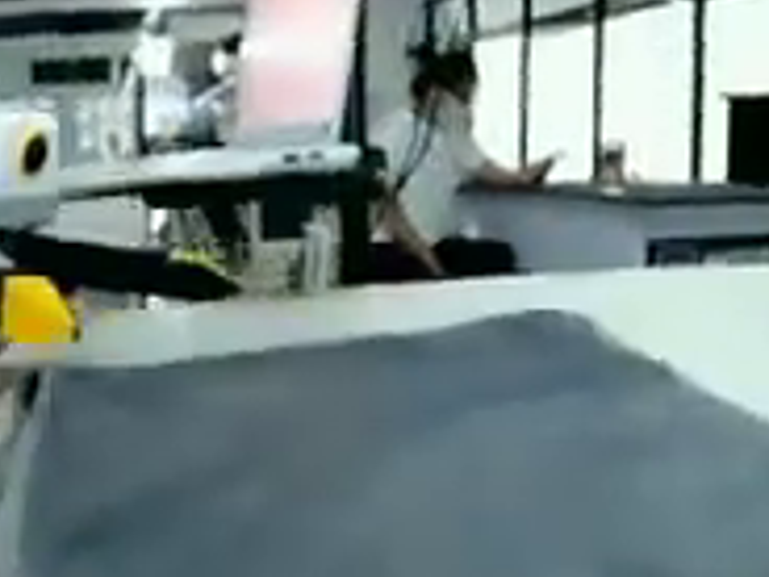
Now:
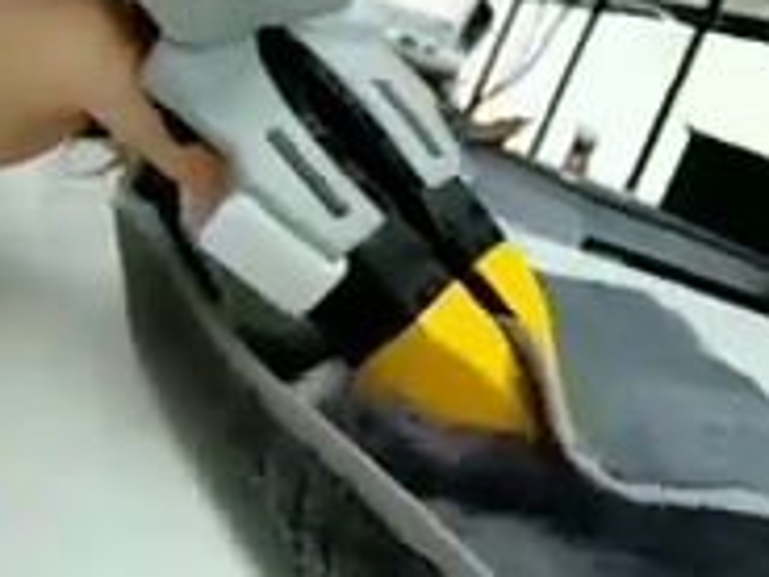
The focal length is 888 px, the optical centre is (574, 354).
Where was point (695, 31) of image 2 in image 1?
[697, 2]
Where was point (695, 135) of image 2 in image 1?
[734, 100]
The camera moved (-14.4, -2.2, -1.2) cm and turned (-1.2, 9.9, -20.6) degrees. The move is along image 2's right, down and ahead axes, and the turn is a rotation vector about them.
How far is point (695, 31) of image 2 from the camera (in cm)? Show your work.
In image 1: (697, 2)
Lens distortion: too large to triangulate
Depth ≈ 467.2 cm
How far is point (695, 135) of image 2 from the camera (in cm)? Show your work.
In image 1: (734, 100)
Lens distortion: too large to triangulate
Depth ≈ 434.6 cm
